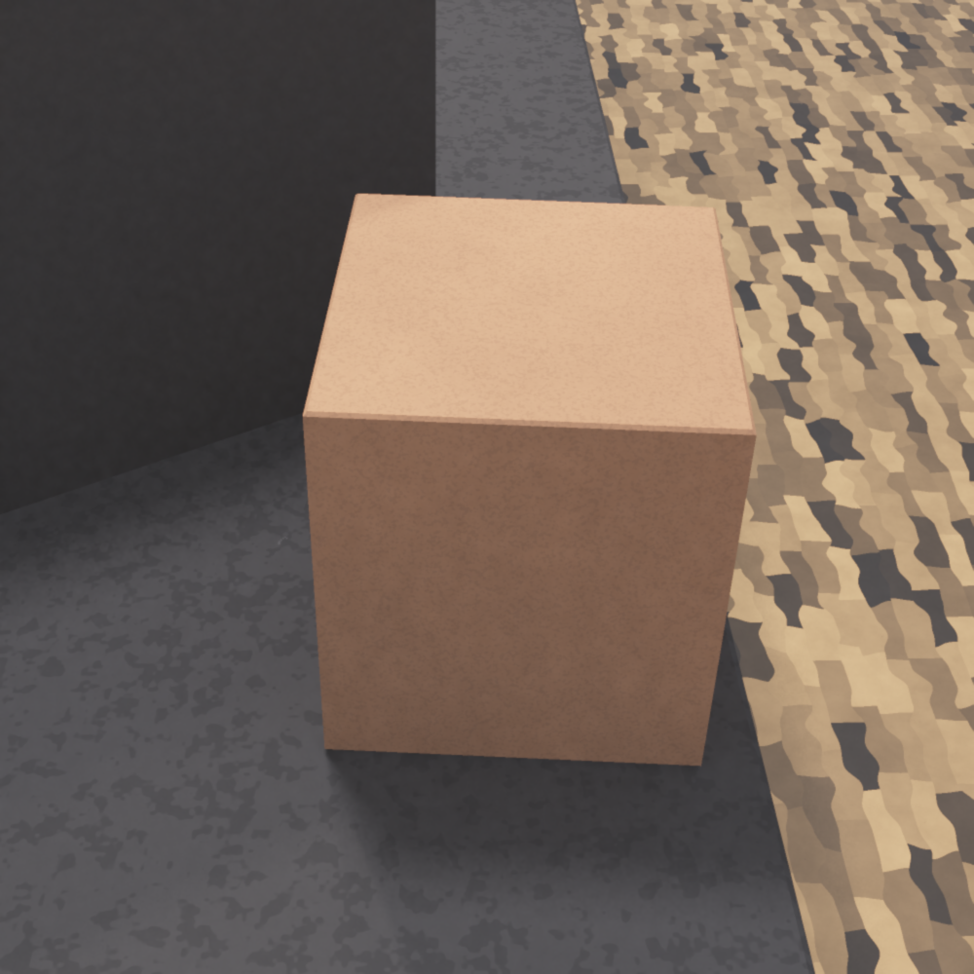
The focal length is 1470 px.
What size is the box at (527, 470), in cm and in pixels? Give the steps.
Physical span ≈ 13.7 cm
Edge pixels: (515, 757), (539, 201)
Span in the image = √((539 - 515)² + (757 - 201)²) = 557 px
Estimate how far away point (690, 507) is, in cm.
30.4
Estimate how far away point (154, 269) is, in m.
0.407
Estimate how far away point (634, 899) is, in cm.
32.2
